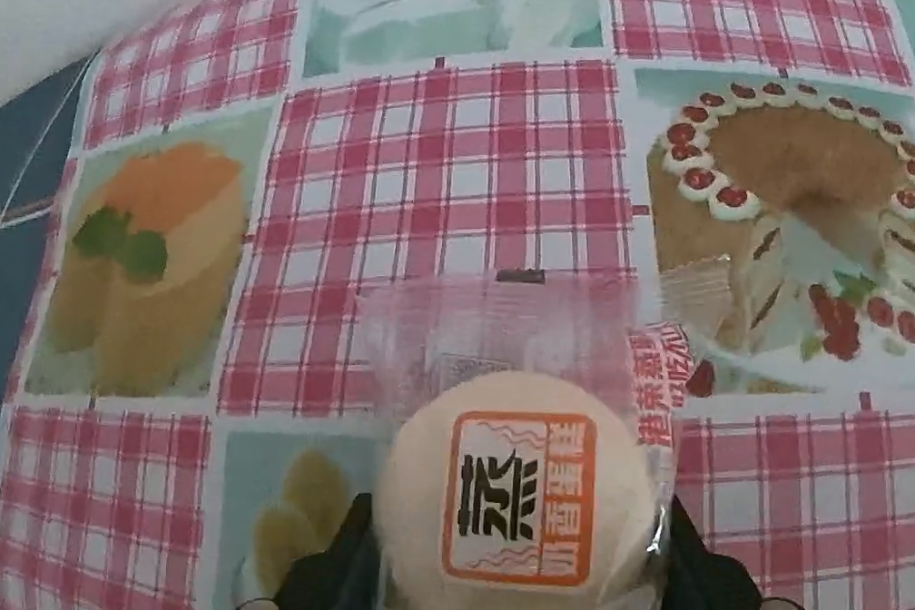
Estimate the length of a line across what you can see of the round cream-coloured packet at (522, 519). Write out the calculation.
Real span ≈ 4.7 cm
Edges: (414, 415), (607, 601)
Apparent span = √((607 − 414)² + (601 − 415)²) = 268 px
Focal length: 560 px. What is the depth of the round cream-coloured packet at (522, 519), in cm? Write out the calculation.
Distance = focal length × real span / apparent span = 560 × 4.7 / 268 = 9.8 cm
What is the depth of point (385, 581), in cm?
9.4
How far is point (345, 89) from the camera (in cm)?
18.0
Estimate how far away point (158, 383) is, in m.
0.157
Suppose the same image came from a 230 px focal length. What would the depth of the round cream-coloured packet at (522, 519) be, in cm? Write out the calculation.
Distance = focal length × real span / apparent span = 230 × 4.7 / 268 = 4.0 cm
